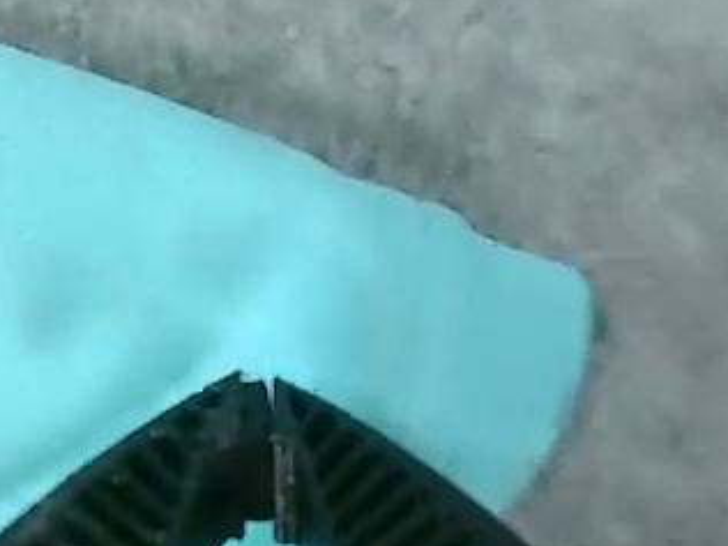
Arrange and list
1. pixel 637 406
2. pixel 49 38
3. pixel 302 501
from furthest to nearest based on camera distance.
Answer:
pixel 637 406
pixel 49 38
pixel 302 501

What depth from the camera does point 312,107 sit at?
0.477ft

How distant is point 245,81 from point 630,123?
0.181 feet

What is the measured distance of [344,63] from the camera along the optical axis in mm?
144

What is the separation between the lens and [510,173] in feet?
0.498

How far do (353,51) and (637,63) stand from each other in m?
0.040

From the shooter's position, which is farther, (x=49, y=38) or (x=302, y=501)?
(x=49, y=38)

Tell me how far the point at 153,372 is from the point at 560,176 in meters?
0.065

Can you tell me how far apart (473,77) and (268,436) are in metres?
0.059

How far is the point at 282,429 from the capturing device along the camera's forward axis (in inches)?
4.77

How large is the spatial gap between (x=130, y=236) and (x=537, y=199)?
0.059 metres

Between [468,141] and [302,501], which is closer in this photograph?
[302,501]

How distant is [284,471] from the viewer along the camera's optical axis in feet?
0.387

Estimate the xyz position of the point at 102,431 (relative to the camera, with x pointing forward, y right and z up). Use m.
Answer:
(0.142, -0.036, -0.022)

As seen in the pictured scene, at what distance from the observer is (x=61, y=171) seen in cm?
13.5

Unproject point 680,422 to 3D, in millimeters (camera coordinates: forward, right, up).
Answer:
(170, 51, -24)

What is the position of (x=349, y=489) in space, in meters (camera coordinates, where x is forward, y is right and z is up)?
(0.110, -0.002, -0.023)

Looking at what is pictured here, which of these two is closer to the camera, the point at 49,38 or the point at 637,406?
the point at 49,38

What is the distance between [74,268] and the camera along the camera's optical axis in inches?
5.39

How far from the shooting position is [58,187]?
0.443 feet

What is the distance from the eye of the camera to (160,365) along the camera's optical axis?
14.0cm

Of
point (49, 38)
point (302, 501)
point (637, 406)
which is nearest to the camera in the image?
point (302, 501)

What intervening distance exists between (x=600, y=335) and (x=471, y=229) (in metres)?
0.028
